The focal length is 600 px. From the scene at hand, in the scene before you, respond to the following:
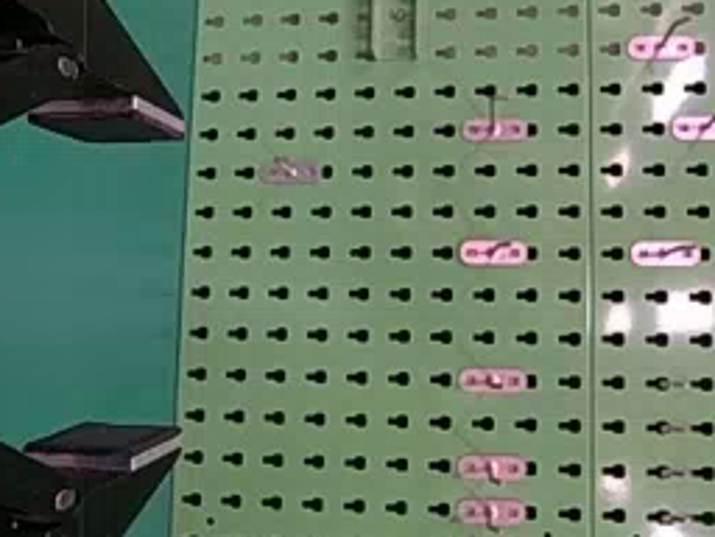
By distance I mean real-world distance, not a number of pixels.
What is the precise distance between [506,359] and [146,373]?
428 millimetres

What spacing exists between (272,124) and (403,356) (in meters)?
0.328

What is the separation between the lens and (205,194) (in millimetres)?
776

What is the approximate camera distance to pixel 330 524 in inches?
27.32

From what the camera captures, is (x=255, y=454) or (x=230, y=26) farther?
(x=230, y=26)

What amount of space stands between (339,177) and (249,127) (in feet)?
0.431

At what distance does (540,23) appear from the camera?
70.9 centimetres

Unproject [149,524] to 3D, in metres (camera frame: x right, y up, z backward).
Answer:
(-0.239, -0.298, -0.731)

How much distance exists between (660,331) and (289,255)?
450mm

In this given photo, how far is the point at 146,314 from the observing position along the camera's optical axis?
0.762 metres

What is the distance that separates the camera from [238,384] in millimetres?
736

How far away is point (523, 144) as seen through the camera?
69.9 cm

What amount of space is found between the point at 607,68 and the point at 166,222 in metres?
0.566

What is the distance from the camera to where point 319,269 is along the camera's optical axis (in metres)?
0.733

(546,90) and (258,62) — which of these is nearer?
(546,90)

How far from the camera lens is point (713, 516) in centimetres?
60.9

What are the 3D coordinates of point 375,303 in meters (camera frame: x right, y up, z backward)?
(0.023, -0.041, -0.714)

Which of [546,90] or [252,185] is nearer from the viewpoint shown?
[546,90]

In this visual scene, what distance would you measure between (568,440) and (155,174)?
583 mm

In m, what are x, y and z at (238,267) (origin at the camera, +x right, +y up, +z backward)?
(-0.140, 0.001, -0.755)

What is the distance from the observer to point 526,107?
704 mm
